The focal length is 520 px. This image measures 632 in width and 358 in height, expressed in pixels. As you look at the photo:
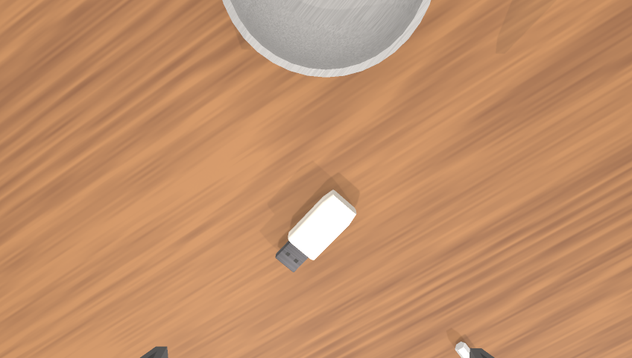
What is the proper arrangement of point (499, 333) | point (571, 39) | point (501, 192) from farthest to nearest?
point (499, 333) > point (501, 192) > point (571, 39)

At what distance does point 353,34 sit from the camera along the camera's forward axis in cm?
22.0

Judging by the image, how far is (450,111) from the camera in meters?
0.24

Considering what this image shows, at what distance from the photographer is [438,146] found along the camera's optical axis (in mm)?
241

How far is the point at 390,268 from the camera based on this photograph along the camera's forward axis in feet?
0.85

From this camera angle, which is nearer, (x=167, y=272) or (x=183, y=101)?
(x=183, y=101)

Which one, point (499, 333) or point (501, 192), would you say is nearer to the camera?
point (501, 192)

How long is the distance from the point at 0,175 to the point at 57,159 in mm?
30

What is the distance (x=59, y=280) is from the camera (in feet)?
0.87

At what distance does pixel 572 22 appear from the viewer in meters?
0.22

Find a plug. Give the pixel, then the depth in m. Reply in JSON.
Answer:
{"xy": [316, 230], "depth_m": 0.243}

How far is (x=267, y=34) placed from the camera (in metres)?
0.21

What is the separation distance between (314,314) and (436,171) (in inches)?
3.78

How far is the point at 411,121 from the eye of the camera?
238 mm

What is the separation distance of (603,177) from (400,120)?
10.0 centimetres

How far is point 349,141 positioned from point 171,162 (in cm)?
8.4

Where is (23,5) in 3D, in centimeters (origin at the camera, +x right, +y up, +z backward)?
(-12.8, 7.6, -22.7)

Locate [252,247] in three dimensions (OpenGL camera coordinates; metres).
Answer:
(-0.032, -0.034, -0.258)
